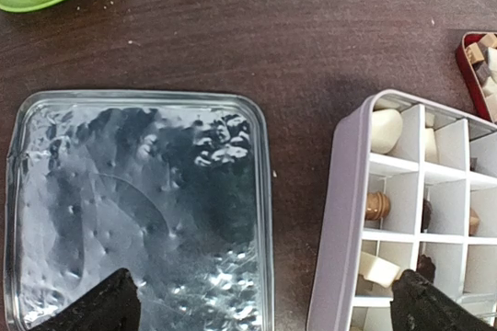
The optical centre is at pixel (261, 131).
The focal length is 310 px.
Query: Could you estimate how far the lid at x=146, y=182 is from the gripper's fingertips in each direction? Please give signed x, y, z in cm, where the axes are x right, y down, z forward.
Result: [-7.9, -1.9, 10.5]
